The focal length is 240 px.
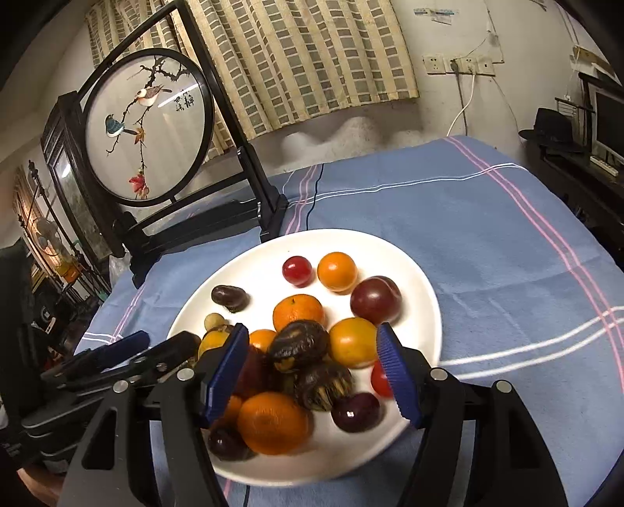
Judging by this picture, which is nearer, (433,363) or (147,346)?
(433,363)

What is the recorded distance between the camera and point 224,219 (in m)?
0.40

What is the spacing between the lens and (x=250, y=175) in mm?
336

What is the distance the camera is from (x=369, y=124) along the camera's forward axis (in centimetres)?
84.4

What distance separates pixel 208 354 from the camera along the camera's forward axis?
86mm

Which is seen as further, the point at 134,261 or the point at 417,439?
the point at 134,261

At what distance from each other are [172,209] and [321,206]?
0.902 feet

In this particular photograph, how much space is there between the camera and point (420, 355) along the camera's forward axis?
8.5 cm

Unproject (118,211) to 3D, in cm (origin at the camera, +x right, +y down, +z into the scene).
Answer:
(-42.5, -11.8, 38.7)

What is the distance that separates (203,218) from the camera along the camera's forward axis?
0.40 metres

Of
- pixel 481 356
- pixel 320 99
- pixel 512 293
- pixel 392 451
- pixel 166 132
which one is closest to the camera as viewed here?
pixel 392 451

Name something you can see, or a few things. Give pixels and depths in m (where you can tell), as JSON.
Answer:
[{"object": "large orange", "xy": [273, 423], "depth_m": 0.118}, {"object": "dark wrinkled fruits", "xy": [300, 345], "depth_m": 0.139}, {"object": "white plate", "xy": [421, 289], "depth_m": 0.172}, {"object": "dark plum", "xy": [375, 300], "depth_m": 0.167}, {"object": "small red tomato", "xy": [381, 378]}, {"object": "black-framed round embroidered screen", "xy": [146, 129], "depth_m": 0.285}]

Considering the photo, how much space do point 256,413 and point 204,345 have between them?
0.217 ft

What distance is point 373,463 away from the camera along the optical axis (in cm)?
11.2

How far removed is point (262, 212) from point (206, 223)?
0.451 feet

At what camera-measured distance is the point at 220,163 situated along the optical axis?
3.304 feet

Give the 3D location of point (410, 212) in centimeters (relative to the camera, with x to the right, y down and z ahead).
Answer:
(13.1, -7.1, 30.1)

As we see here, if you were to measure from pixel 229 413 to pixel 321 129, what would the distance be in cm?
100.8
